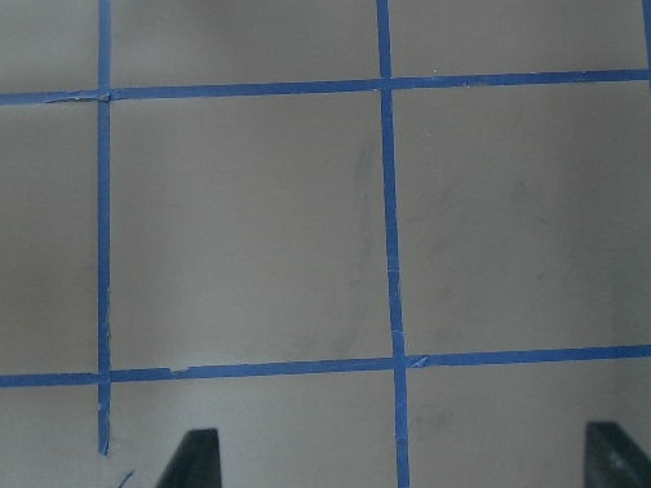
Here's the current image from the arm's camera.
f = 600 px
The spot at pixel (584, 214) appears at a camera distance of 50.5 cm.
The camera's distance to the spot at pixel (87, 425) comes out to 51.5 cm.
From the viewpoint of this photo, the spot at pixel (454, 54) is 51.4 cm away.
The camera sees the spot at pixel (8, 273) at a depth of 52.2 cm.
